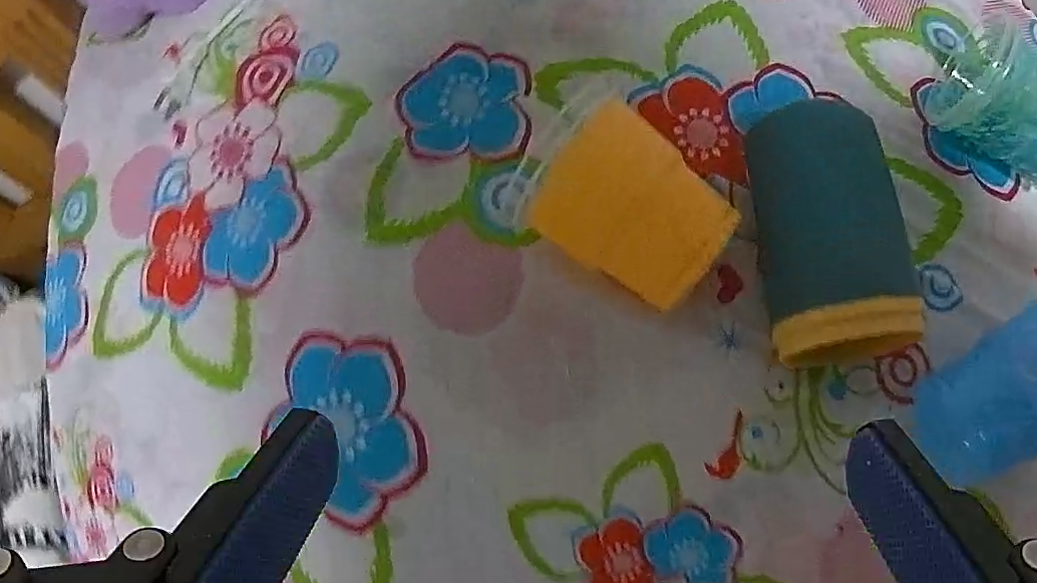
To reach the orange cup seen at column 633, row 217, the turquoise cup seen at column 1004, row 101 would have to move horizontally in the image, toward the left.
the on-screen vertical direction for getting the orange cup seen at column 633, row 217 to the turquoise cup seen at column 1004, row 101 is up
